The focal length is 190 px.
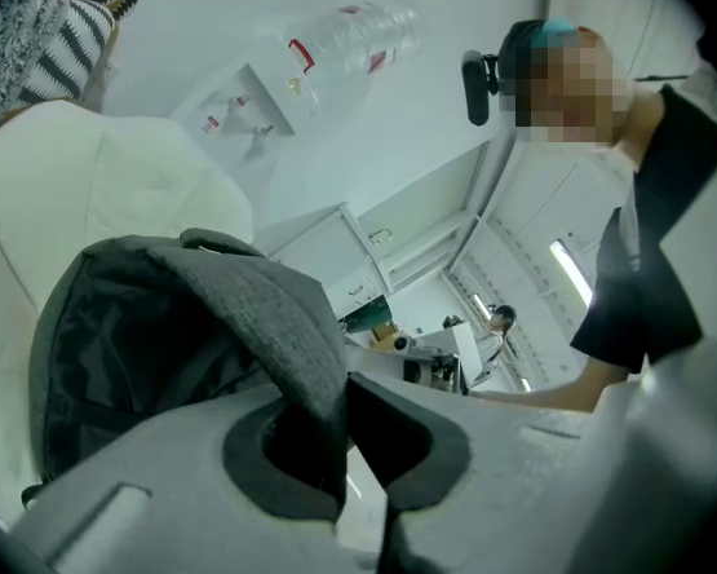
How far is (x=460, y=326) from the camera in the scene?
21.8cm

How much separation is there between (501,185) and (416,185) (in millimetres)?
1308

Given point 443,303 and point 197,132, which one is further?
point 443,303

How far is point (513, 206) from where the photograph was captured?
2.286 metres

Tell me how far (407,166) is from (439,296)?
444.6 centimetres

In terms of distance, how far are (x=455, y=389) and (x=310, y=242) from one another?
128.2 cm

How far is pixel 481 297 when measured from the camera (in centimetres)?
437.8

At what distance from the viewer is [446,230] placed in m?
2.978

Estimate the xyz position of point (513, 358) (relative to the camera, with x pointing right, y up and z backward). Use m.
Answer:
(3.940, -1.823, -4.160)

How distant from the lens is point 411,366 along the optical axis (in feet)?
0.541

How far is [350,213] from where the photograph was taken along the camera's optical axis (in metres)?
1.256

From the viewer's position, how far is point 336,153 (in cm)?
92.0

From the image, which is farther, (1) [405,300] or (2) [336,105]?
(1) [405,300]

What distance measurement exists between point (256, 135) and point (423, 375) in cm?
68.2

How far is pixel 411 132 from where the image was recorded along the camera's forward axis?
101.4cm

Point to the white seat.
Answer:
(7, 212)

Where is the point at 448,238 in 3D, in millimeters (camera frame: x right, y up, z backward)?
(1905, 1001, -3866)

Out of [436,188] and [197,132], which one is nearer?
[197,132]
